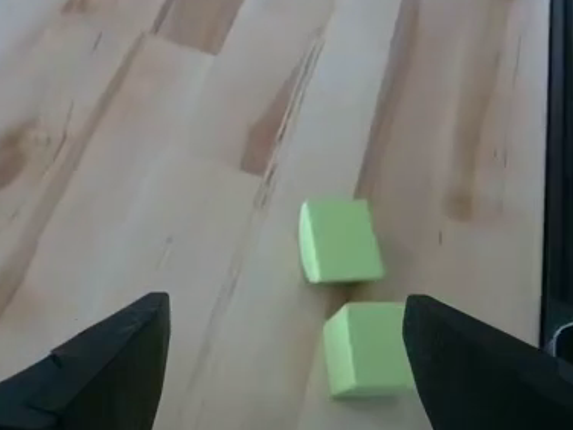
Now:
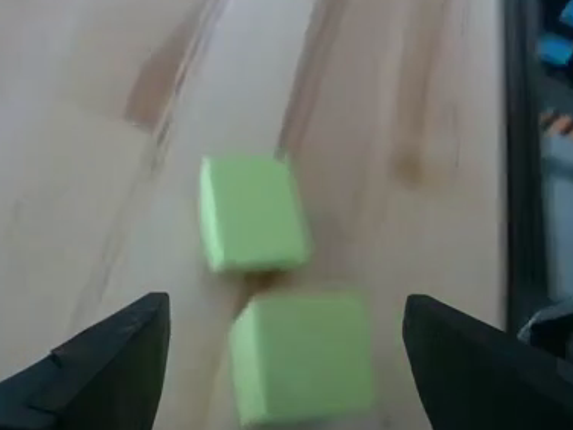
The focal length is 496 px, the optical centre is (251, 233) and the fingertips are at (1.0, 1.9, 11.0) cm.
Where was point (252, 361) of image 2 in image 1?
[344, 350]
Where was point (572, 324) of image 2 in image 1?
out of view
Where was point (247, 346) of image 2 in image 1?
[339, 339]
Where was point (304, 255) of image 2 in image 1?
[380, 272]
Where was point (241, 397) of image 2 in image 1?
[332, 376]
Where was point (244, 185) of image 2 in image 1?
[334, 220]
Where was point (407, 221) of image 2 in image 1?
[460, 247]
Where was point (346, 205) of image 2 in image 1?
[411, 235]
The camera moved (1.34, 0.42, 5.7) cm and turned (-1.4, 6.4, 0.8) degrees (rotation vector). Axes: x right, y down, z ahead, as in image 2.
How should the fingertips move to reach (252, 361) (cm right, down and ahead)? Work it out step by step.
In image 1: (344, 350)
Lens distortion: small
Corrected for the turn = (344, 350) rotated by (1.4, -6.4, -0.8) degrees = (289, 335)
Shift in x = 289 - 252 = 37 px
Pixels from centre = 289 - 251 = 38 px
Depth = (focal length * move right - pixels from centre * move ahead) / shift = (496 * 1.34 - 38 * 5.7) / 37 = (664.64 - 216.6) / 37 = 448.04 / 37 = 12.1 cm
Right of the camera = (x - centre x) * depth / focal length = (252 - 251) * 12.1 / 496 = 0.0 cm
Down from the camera = (y - centre y) * depth / focal length = (361 - 233) * 12.1 / 496 = 3.1 cm
Offset = (right, down, depth) - fingertips = (0.0, 3.1, 12.1) - (1.0, 1.9, 11.0) = (-1.0, 1.2, 1.1) cm
Would the fingertips close on that exact spot? maybe
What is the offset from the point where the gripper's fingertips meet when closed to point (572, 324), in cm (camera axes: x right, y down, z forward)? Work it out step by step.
In image 1: out of view, so can't triangulate
Estimated depth: about 14.2 cm
Right of the camera = (x - centre x) * depth / focal length = (572 - 251) * 14.2 / 496 = 9.2 cm
Down from the camera = (y - centre y) * depth / focal length = (324 - 233) * 14.2 / 496 = 2.6 cm
Offset = (right, down, depth) - fingertips = (9.2, 2.6, 14.2) - (1.0, 1.9, 11.0) = (8.2, 0.7, 3.2) cm
Would the fingertips close on that exact spot? no
